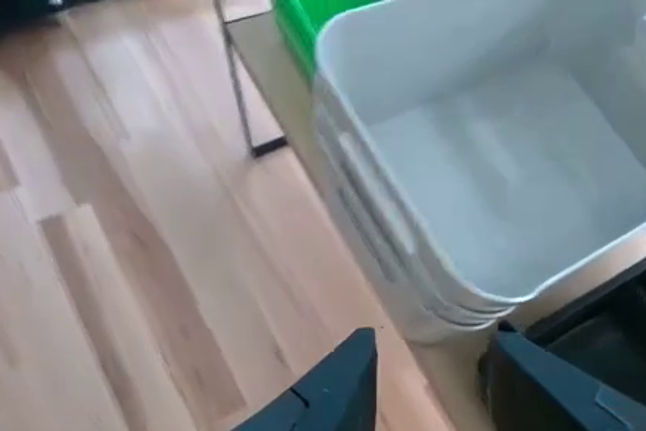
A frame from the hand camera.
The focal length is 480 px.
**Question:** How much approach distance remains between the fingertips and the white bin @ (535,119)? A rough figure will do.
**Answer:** Around 0.22 m

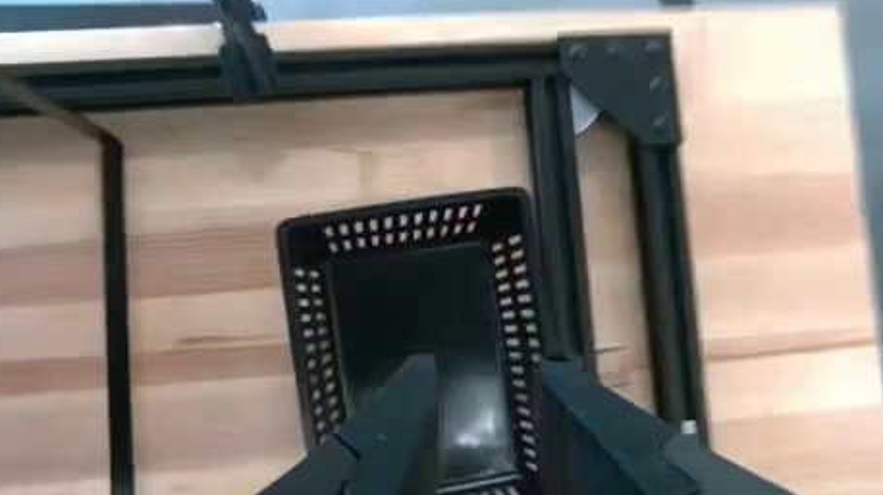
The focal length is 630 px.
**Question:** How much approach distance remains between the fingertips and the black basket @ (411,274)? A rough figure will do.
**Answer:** Around 0.21 m

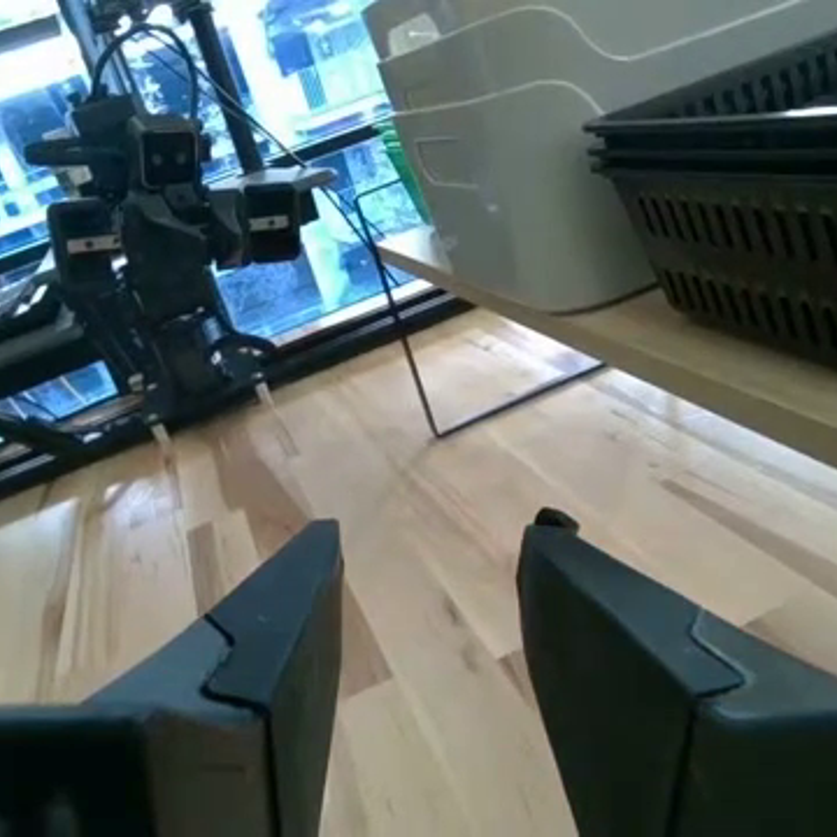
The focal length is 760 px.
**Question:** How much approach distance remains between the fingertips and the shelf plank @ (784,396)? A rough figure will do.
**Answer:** Around 0.08 m

